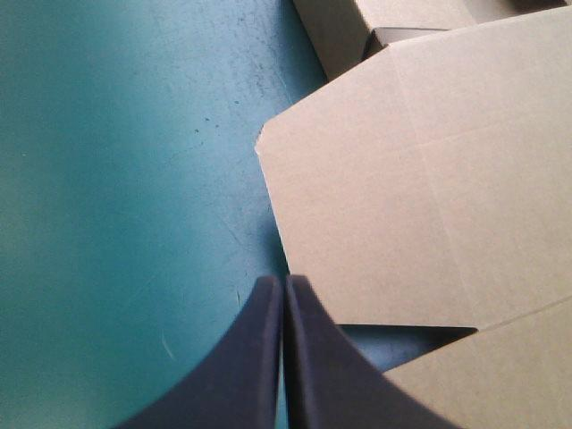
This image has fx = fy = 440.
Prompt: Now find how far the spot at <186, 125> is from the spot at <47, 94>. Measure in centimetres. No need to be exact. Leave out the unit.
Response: 11

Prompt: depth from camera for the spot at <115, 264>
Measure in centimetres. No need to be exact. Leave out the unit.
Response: 28

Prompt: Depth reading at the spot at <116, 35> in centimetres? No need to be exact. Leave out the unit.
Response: 36

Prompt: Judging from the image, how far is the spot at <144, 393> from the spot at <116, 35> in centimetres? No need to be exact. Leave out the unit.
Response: 27

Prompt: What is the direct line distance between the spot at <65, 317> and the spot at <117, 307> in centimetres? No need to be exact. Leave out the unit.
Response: 3

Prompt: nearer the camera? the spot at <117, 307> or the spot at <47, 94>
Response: spot at <117, 307>

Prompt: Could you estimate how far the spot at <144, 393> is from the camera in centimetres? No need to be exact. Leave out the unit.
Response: 26

